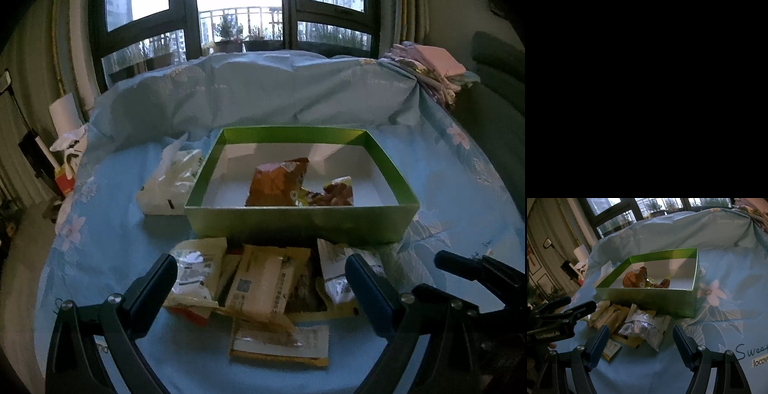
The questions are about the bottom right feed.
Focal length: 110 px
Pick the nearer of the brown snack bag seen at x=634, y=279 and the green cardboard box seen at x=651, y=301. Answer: green cardboard box
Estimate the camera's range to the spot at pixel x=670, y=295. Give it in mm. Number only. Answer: 177
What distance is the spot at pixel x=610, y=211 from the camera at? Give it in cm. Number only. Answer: 95.4
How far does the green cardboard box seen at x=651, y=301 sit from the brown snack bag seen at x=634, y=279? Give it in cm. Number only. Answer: 9.8
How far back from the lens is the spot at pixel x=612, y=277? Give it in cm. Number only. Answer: 34.4
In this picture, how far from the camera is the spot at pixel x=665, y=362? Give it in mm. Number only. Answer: 143
